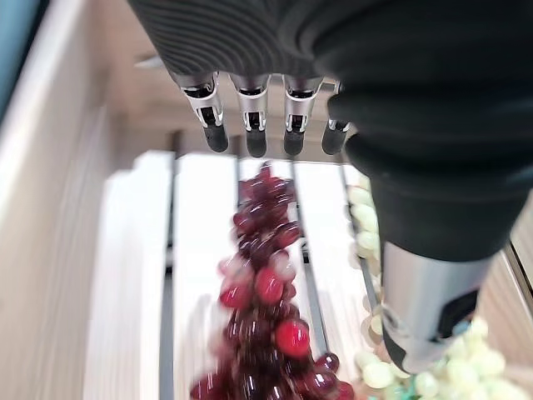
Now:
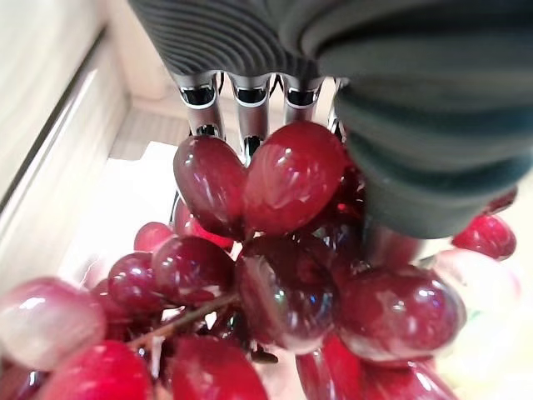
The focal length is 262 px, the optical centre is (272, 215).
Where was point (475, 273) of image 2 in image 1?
hidden
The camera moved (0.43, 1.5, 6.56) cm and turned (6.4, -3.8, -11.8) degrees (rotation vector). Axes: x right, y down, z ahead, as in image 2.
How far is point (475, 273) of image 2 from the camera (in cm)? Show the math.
In image 1: hidden, so can't triangulate
Depth by eye ~ 10.9 cm
